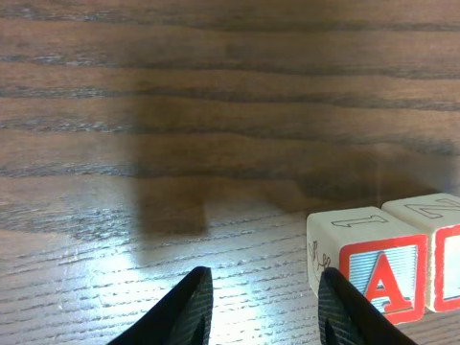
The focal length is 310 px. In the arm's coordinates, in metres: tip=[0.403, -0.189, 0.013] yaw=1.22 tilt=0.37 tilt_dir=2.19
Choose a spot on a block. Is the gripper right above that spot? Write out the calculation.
Block: pixel (363, 243)
Spot straight below the gripper: (247, 253)
Offset right in the picture ~ 0.030 m
Offset up in the picture ~ 0.013 m
Picture right, in the arm's axes = (cos(yaw), sin(yaw)) = (cos(1.22), sin(1.22)) = (0.344, 0.939)
Picture up, in the arm's axes = (-sin(yaw), cos(yaw)) = (-0.939, 0.344)
Move = offset right * picture right + offset up * picture up = 0.030 * (0.344, 0.939) + 0.013 * (-0.939, 0.344) = (-0.002, 0.033) m
New position = tip + move = (0.403, -0.189) + (-0.002, 0.033) = (0.401, -0.156) m
Distance to move = sqrt((-0.002)**2 + 0.033**2) = 0.033 m
Lined up (within 0.02 m)? 0.033 >= 0.02, so no
